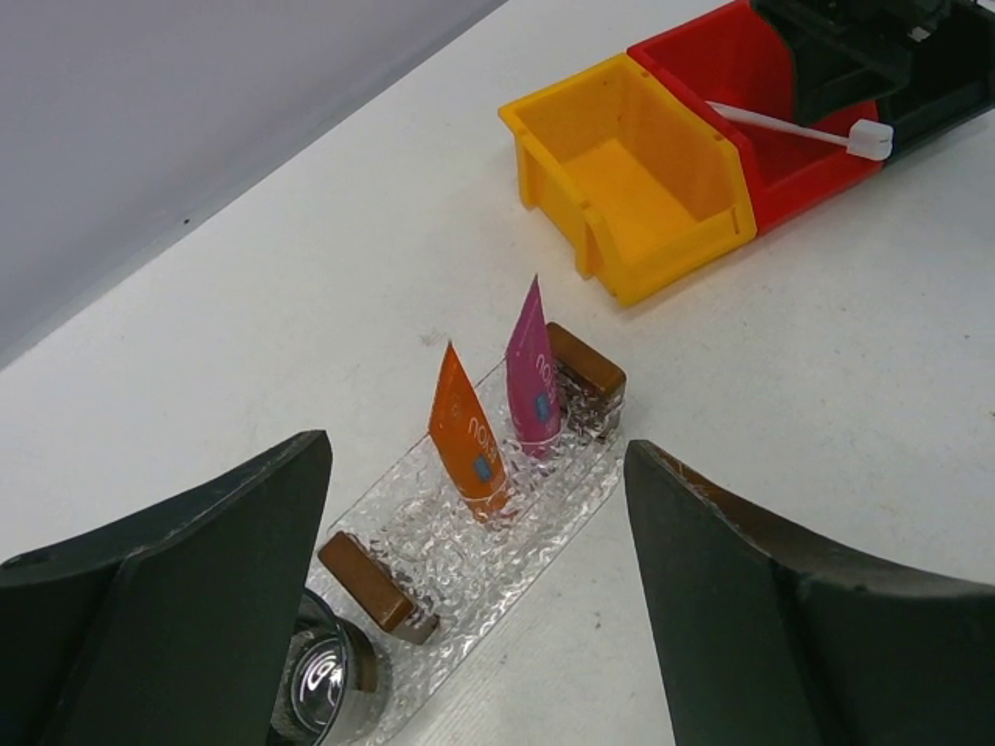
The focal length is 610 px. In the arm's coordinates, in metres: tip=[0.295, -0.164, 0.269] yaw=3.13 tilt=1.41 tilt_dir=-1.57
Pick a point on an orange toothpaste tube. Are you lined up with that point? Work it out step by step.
Orange toothpaste tube: at (460, 434)
Where the gripper would land if lowered vertically: (536, 620)
Offset right in the picture ≈ -0.027 m
Offset up in the picture ≈ 0.062 m
Picture right, in the arm's axes = (cos(yaw), sin(yaw)) = (cos(3.13), sin(3.13)) = (-1.000, 0.012)
Picture up, in the arm's axes = (-sin(yaw), cos(yaw)) = (-0.012, -1.000)
Move = offset right × picture right + offset up × picture up = -0.027 × (-1.000, 0.012) + 0.062 × (-0.012, -1.000) = (0.026, -0.062) m
New position = tip + move = (0.295, -0.164) + (0.026, -0.062) = (0.321, -0.226) m
Distance to move = √(0.026² + (-0.062)²) = 0.067 m
Lined up (within 0.02 m)? 0.067 ≥ 0.02, so no
